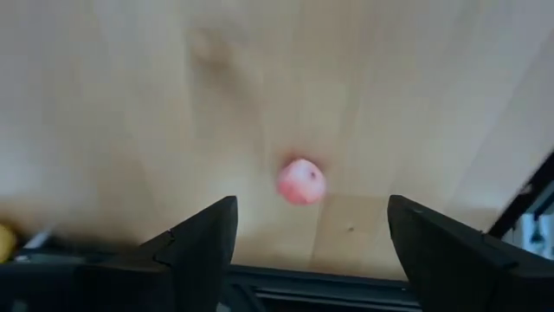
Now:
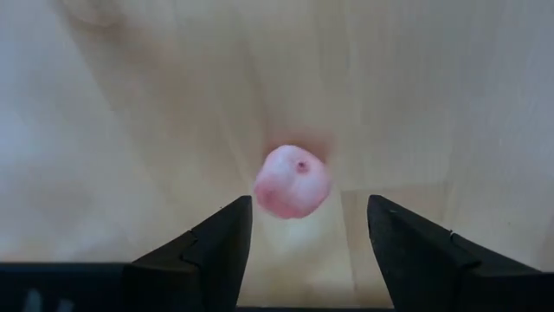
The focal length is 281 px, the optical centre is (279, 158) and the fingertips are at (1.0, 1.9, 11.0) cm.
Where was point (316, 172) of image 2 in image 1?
[319, 179]
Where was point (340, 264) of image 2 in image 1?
[306, 239]
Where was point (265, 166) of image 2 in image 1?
[290, 172]
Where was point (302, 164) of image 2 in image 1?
[313, 173]
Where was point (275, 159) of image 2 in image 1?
[298, 168]
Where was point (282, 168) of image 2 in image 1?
[302, 174]
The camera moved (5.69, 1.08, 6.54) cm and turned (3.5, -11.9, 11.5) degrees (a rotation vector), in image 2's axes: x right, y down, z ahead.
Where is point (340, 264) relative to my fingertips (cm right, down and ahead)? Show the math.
Same point in image 1: (306, 239)
Lens distortion: small
With the camera's turn undone = (306, 239) rotated by (-3.5, 11.9, -11.5) degrees = (387, 249)
Shift in x = 387 - 340 = 47 px
Pixels from centre = 387 - 279 = 108 px
Depth = (focal length * move right - pixels from centre * move ahead) / shift = (281 * 5.69 - 108 * 6.54) / 47 = (1598.89 - 706.32) / 47 = 892.57 / 47 = 19.0 cm
Right of the camera = (x - centre x) * depth / focal length = (340 - 279) * 19.0 / 281 = 4.1 cm
Down from the camera = (y - centre y) * depth / focal length = (264 - 158) * 19.0 / 281 = 7.2 cm
From the fingertips = (right, down, depth) - fingertips = (4.1, 7.2, 19.0) - (1.0, 1.9, 11.0) = (3.1, 5.3, 8.0) cm
If I closed now, would that point be between the fingertips? no
